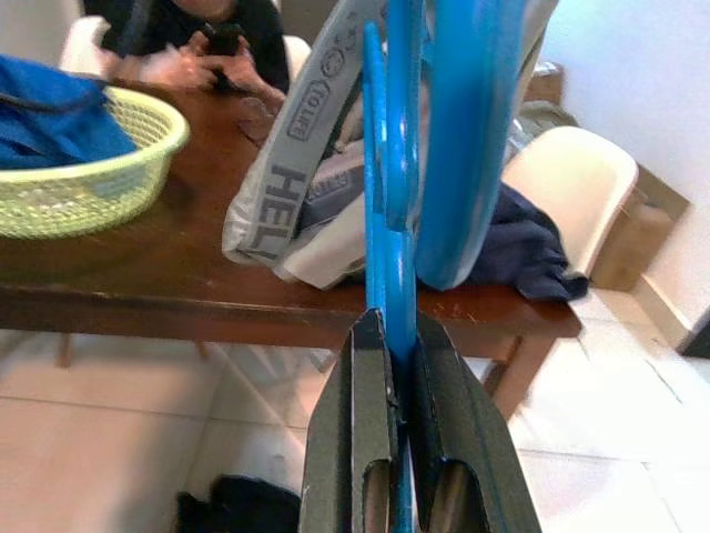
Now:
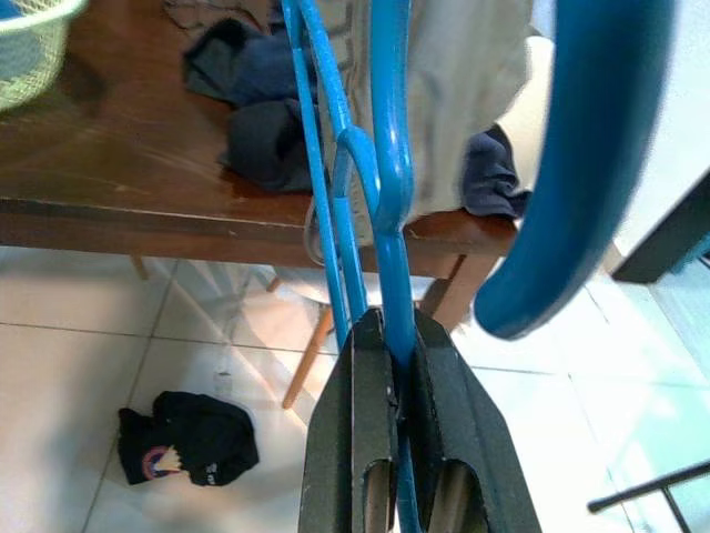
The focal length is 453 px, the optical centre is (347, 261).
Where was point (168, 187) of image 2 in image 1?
[247, 280]
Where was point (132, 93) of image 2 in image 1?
[214, 198]
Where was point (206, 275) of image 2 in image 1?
[262, 359]
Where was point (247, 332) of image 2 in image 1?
[301, 413]
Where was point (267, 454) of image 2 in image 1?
out of view
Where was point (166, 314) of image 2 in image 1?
[224, 395]
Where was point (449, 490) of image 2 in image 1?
on the gripper
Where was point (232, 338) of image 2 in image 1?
[286, 419]
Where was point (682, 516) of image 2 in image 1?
out of view
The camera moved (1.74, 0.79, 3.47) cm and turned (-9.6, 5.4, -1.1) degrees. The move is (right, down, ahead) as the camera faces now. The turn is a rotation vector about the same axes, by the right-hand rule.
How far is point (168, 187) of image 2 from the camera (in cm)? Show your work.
Same point in image 1: (247, 280)
Lens distortion: small
With the camera's turn undone = (247, 280) rotated by (9.6, -5.4, 1.1) degrees = (200, 201)
Shift in x = 200 − 168 = 32 px
Pixels from centre = 200 − 347 = -147 px
Depth = (focal length × move right − pixels from centre × move ahead) ÷ shift = (453 × 1.74 − (-147) × 3.47) ÷ 32 = (788.22 − (-510.09)) ÷ 32 = 1298.31 ÷ 32 = 40.6 cm
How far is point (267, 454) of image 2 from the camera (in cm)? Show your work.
Same point in image 1: out of view, so can't triangulate
Estimated depth ≈ 89.5 cm
